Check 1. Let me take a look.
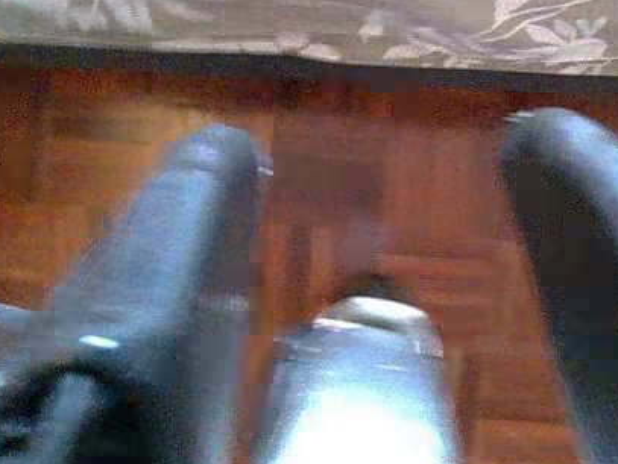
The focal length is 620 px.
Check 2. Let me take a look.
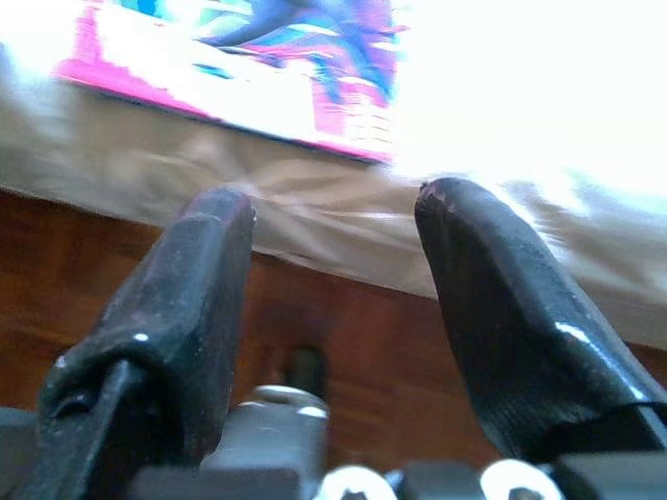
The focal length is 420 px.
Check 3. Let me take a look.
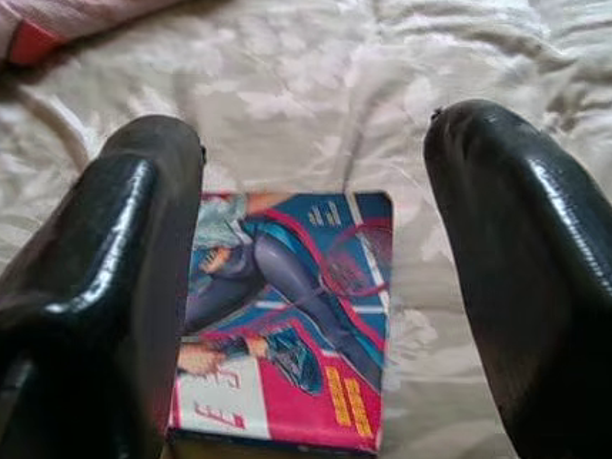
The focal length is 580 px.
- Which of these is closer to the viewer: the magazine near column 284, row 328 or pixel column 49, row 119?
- the magazine near column 284, row 328
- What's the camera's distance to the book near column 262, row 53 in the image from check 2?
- 0.269 meters
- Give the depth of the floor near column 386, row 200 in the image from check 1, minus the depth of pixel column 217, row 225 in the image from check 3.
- 0.353 meters
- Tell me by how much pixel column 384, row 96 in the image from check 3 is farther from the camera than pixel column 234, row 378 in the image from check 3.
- 0.145 meters
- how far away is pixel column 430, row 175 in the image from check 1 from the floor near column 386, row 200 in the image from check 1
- 0.059 meters
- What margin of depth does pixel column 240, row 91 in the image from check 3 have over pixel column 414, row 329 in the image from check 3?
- 0.142 meters
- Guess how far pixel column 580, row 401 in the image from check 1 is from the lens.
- 0.075 meters
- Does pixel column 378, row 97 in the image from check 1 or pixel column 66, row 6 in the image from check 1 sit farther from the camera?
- pixel column 378, row 97 in the image from check 1
